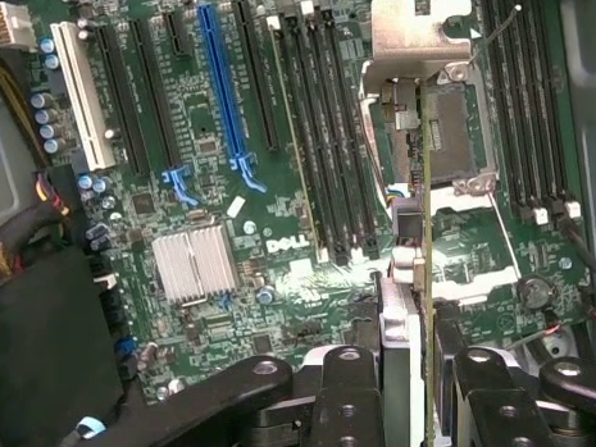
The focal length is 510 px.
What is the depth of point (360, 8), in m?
0.30
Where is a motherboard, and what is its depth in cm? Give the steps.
Position in the image: (204, 64)
Edge pixels: (71, 164), (565, 84)
Apparent size = √((565 − 71)² + (164 − 84)²) = 500 px
True size ≈ 30.8 cm
Distance = focal length × true size ÷ apparent size = 510 × 30.8 ÷ 500 = 31.4 cm
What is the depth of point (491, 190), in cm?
31.3
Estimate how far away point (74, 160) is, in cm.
30.6
